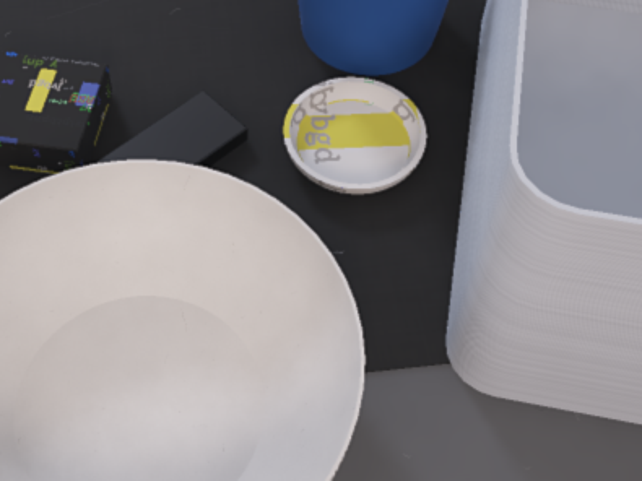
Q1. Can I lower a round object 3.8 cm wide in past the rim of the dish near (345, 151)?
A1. Yes.

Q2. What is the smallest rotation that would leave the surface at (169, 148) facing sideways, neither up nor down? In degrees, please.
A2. 90

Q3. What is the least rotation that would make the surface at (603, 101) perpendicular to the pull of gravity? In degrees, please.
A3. 0

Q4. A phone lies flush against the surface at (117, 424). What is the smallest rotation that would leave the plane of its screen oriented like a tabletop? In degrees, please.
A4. 0

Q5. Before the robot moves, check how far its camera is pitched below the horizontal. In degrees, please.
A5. 58

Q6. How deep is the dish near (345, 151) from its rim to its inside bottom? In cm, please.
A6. 1.0

